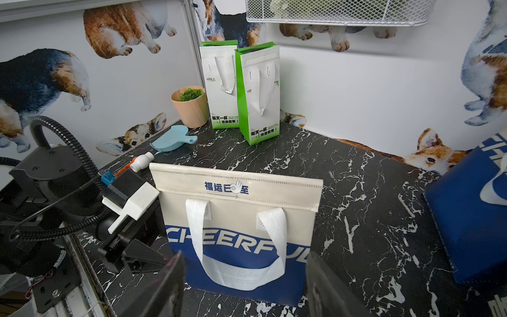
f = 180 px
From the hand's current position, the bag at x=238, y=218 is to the left.
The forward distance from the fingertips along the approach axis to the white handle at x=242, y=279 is 87 mm.
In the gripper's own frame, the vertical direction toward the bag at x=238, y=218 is down.
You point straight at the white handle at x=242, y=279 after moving 7 mm left and 155 mm down.
